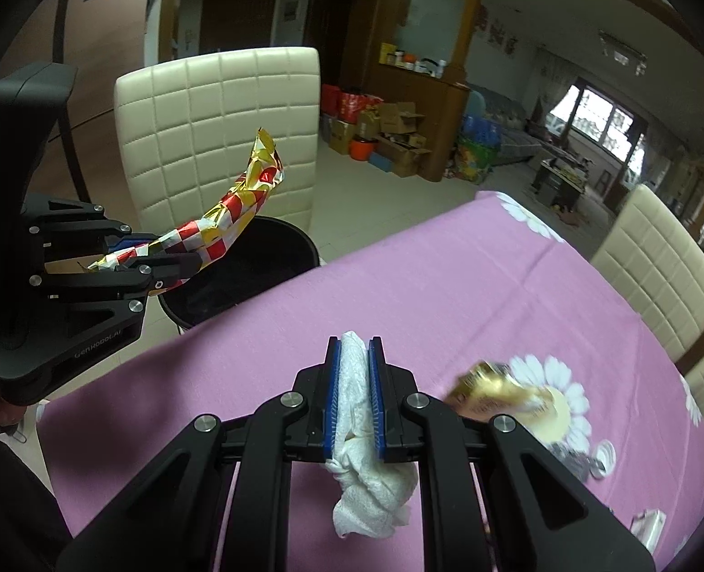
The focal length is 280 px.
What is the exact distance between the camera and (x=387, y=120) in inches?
74.79

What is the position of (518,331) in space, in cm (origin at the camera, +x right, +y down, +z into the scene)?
(17.4, 4.8, 25.4)

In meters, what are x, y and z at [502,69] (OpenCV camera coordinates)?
(2.312, -3.343, 2.852)

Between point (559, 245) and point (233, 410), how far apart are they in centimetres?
52.5

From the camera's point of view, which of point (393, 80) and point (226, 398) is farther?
point (393, 80)

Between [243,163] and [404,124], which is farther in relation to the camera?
[404,124]

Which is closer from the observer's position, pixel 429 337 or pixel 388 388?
pixel 388 388

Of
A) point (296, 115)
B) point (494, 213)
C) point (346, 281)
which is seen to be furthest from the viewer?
point (296, 115)

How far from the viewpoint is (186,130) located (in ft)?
1.17

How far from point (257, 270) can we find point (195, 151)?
0.24 metres

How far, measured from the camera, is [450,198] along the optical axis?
2.00 meters

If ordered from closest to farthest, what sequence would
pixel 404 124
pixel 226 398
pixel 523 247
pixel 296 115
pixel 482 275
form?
pixel 226 398 → pixel 482 275 → pixel 523 247 → pixel 296 115 → pixel 404 124

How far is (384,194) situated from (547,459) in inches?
76.91

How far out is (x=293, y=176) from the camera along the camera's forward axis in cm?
55.1

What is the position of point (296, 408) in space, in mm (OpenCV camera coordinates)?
(-16, 34, 72)

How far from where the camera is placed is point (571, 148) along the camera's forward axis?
367.9cm

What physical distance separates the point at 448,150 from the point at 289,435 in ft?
7.77

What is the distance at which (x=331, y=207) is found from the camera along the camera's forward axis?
65.73 inches

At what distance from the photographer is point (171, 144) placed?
0.35 meters

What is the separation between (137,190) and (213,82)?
22.3 centimetres

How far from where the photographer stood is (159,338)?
906 mm

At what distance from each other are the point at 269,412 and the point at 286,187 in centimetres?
56.3

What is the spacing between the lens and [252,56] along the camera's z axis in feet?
1.13
